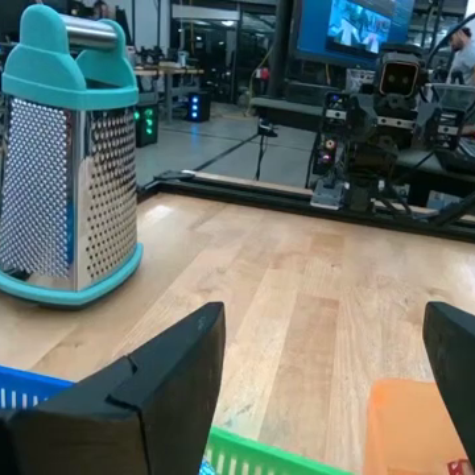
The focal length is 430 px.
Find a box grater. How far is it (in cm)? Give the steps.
Pixel: (67, 158)
Opposite edges: (2, 150), (135, 163)
Span in pixels = sqrt((135 - 2)^2 + (163 - 150)^2) = 134 px
Real span: about 11.7 cm
Depth = focal length * real span / span in pixels = 430 * 11.7 / 134 = 37.5 cm
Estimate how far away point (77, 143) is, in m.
0.35
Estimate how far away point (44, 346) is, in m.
0.36
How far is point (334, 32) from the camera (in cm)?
116.2
